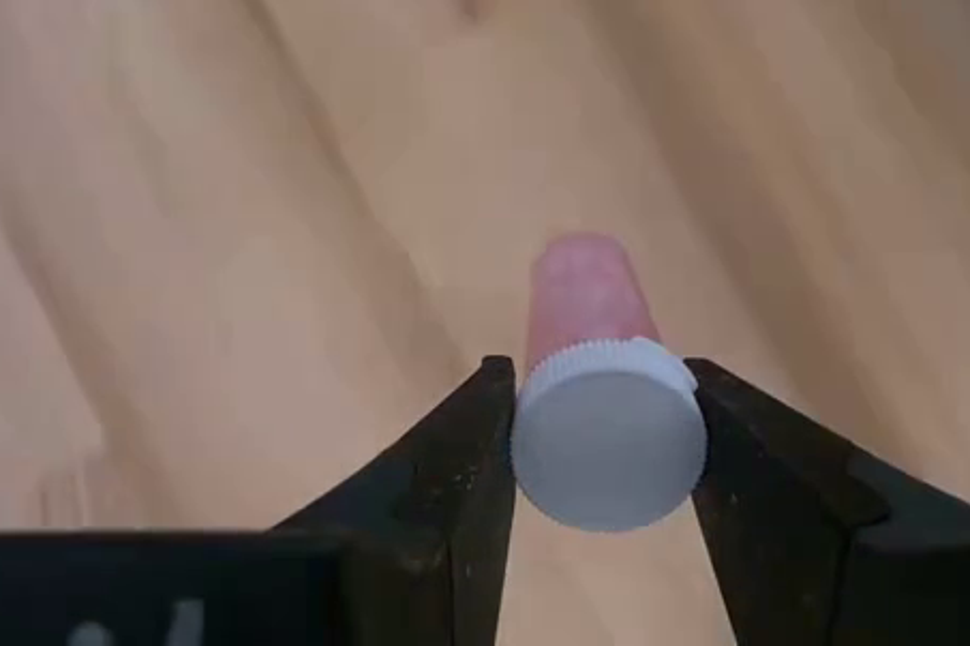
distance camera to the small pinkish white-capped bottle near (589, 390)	3.3 in
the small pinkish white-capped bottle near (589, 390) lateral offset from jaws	0.2 in to the left
